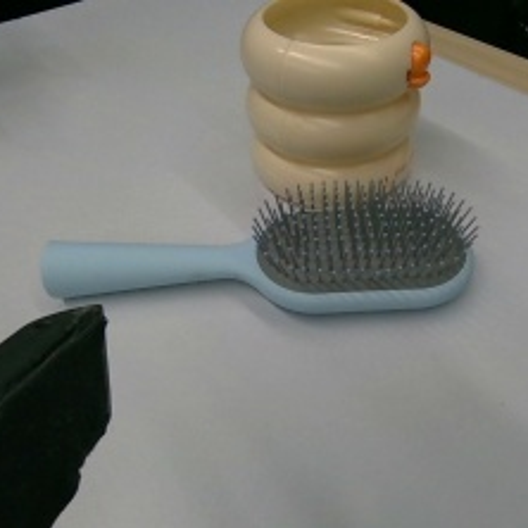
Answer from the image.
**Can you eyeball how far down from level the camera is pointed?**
45 degrees

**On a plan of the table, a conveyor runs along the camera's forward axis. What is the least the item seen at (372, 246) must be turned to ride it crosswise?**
2 degrees

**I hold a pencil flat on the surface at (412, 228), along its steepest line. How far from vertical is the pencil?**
87 degrees

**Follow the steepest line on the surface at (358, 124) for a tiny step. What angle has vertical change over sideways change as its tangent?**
75 degrees

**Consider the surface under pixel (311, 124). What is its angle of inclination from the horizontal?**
74 degrees

